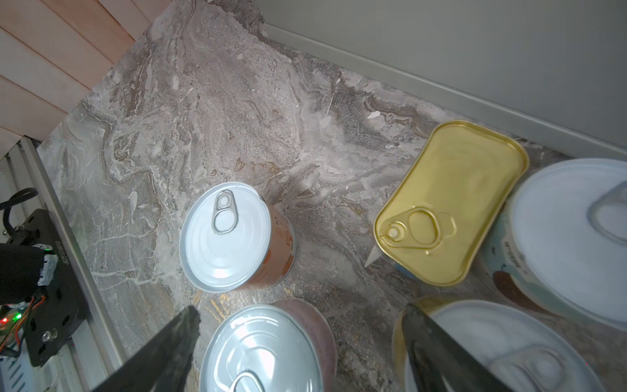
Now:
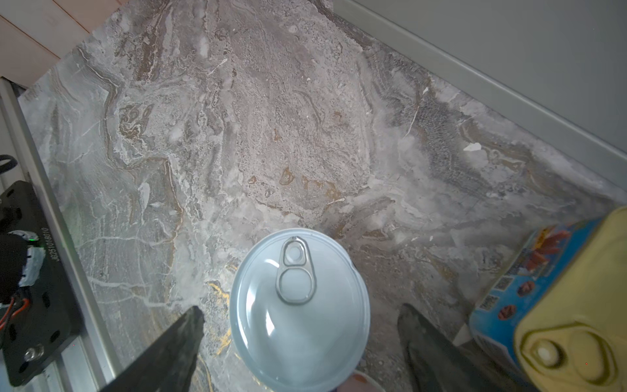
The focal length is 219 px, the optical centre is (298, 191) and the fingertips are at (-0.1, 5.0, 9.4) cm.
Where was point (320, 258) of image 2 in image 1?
[241, 200]
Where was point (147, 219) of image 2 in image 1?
[135, 218]
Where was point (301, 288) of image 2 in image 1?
[228, 222]
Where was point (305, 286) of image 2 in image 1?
[231, 219]
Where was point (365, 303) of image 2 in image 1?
[268, 221]
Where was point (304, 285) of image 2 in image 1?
[230, 219]
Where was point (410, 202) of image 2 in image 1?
[330, 164]
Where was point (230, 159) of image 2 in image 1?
[197, 160]
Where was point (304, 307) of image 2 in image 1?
[230, 233]
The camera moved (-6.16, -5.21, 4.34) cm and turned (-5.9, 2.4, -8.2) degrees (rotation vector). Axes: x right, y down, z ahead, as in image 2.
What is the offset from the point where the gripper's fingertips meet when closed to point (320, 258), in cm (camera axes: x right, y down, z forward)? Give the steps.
Match in image 1: (241, 200)
Lens distortion: small
Without the rotation = (241, 200) rotated by (5.9, -2.4, 8.2) degrees = (232, 168)
Parallax in y = 168 - 258 = -90 px
Pixels from centre = 168 - 191 = -23 px
Depth = (focal length * move down - pixels from centre * move ahead) / parallax = (219 * (-5.21) - (-23) * 4.34) / (-90) = (-1140.99 - (-99.82)) / (-90) = -1041.17 / (-90) = 11.6 cm
Right of the camera ~ 1.2 cm
Down from the camera ~ 3.3 cm
From the fingertips = (right, down, depth) - fingertips = (1.2, 3.3, 11.6) - (-0.1, 5.0, 9.4) = (1.3, -1.7, 2.2) cm
Between the fingers? no
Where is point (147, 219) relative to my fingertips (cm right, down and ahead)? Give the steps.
Match in image 1: (135, 218)
Lens distortion: small
Without the rotation = (135, 218) rotated by (5.9, -2.4, 8.2) degrees = (120, 171)
Parallax in y = 171 - 219 = -48 px
Pixels from centre = 171 - 191 = -20 px
Depth = (focal length * move down - pixels from centre * move ahead) / parallax = (219 * (-5.21) - (-20) * 4.34) / (-48) = (-1140.99 - (-86.8)) / (-48) = -1054.19 / (-48) = 22.0 cm
Right of the camera ~ -15.2 cm
Down from the camera ~ 2.5 cm
From the fingertips = (right, down, depth) - fingertips = (-15.2, 2.5, 22.0) - (-0.1, 5.0, 9.4) = (-15.1, -2.5, 12.6) cm
Between the fingers? no
